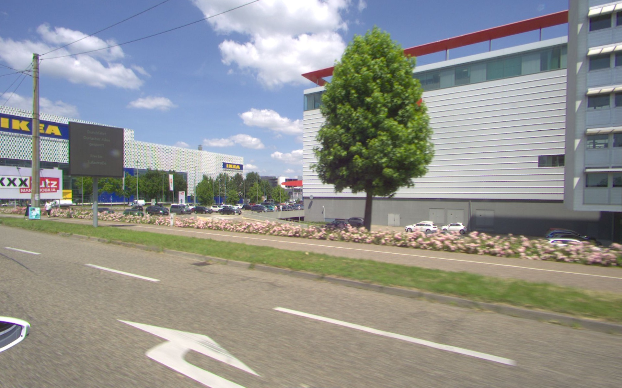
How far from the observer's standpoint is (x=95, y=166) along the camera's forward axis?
17.1 m

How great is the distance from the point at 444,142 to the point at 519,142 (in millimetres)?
10162

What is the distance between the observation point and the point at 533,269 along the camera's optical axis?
725 cm

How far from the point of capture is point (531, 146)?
1774 inches

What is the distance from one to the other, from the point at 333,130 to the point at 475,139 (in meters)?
44.5

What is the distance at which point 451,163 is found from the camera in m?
50.7

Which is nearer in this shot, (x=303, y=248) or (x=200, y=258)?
(x=200, y=258)

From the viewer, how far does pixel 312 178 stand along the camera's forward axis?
6510 centimetres

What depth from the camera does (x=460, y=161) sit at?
1968 inches

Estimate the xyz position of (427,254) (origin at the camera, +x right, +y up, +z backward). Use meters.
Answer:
(3.36, -1.53, -9.22)

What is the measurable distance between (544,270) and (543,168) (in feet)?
152

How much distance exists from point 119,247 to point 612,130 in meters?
36.7

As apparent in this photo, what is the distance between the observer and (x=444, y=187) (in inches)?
2021

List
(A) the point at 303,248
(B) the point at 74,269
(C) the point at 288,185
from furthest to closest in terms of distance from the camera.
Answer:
(C) the point at 288,185
(A) the point at 303,248
(B) the point at 74,269

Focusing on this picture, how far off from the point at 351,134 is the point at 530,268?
7.10 metres

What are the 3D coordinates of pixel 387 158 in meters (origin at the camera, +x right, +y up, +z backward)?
(2.67, 1.42, -11.22)

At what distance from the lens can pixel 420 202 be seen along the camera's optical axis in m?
53.7

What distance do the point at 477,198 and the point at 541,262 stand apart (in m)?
45.1

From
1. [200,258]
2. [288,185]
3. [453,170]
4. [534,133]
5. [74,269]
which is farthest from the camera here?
[288,185]

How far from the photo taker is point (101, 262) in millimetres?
8047

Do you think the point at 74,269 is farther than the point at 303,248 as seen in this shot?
No

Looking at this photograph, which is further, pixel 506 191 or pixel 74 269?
pixel 506 191

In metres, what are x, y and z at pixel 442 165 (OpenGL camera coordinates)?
(21.14, 5.34, -51.49)
